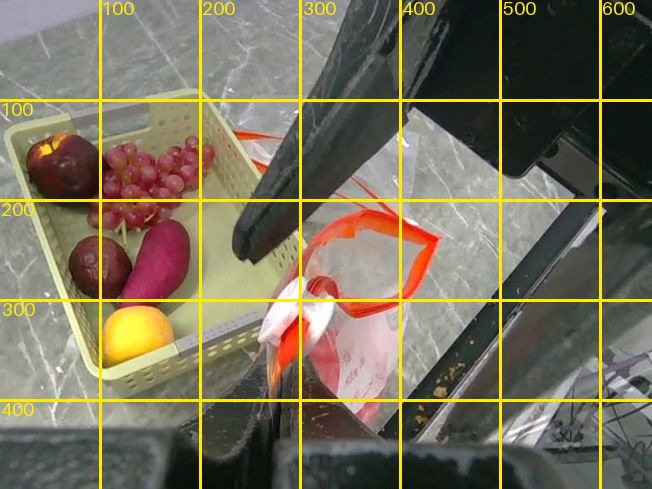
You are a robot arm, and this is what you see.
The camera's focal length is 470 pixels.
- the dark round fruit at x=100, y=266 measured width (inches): 2.2
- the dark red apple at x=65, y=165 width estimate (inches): 2.8
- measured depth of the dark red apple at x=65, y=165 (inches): 17.6
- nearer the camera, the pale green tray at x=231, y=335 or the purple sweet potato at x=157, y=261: pale green tray
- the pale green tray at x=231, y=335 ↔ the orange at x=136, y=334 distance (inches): 3.2
